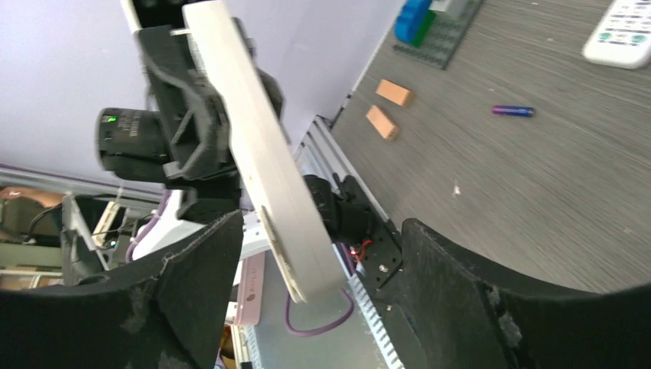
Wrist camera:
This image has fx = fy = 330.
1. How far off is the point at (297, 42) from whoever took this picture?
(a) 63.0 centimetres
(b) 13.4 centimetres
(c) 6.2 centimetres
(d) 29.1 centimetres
(a)
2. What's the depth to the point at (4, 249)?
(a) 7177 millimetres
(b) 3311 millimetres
(b)
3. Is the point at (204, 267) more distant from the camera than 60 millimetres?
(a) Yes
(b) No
(a)
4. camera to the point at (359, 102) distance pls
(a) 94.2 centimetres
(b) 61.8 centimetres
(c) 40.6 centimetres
(b)
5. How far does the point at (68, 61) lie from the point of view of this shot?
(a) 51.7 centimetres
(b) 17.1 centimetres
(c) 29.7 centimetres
(a)
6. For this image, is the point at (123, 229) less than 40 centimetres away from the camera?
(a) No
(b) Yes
(a)
